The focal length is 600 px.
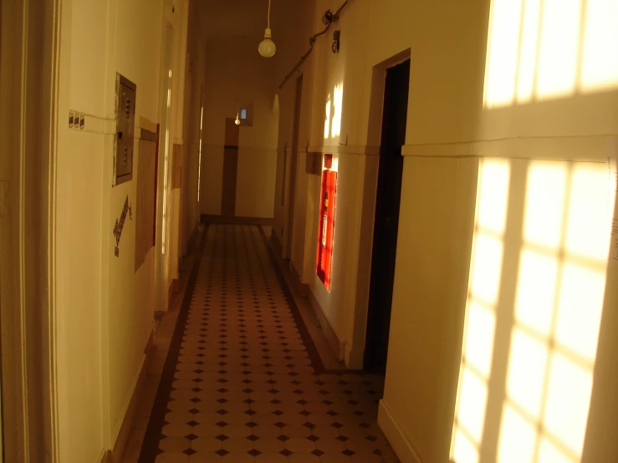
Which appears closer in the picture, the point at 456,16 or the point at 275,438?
the point at 456,16

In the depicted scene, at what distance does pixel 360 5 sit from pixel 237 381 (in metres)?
3.57

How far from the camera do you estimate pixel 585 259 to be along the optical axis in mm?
2055

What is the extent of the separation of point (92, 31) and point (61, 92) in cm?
58

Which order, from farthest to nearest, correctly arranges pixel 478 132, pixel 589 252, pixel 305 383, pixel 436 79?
pixel 305 383 → pixel 436 79 → pixel 478 132 → pixel 589 252

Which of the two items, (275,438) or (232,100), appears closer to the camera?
(275,438)

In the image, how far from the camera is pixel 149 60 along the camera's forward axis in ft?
14.9

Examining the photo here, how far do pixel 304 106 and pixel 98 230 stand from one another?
6.40 m

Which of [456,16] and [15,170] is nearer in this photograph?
[15,170]

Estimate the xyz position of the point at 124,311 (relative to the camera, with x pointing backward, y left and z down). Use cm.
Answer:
(-389, 120, 52)

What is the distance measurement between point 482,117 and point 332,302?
3797 mm

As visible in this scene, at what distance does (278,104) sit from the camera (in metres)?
15.6

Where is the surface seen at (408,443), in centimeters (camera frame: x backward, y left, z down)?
(-381, -63, 135)

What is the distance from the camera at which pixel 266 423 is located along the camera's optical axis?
439 cm

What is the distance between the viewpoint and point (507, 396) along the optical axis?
2537 millimetres

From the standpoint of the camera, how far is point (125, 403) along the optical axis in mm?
4055

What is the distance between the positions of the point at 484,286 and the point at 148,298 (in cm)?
326

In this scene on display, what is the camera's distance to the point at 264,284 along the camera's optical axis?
9.09m

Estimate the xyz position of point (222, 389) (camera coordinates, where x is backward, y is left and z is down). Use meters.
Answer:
(-4.98, 0.71, 1.31)

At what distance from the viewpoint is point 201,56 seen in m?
13.0

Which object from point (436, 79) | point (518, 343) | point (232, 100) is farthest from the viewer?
point (232, 100)

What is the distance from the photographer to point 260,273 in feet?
32.4

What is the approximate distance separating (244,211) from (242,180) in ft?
2.71
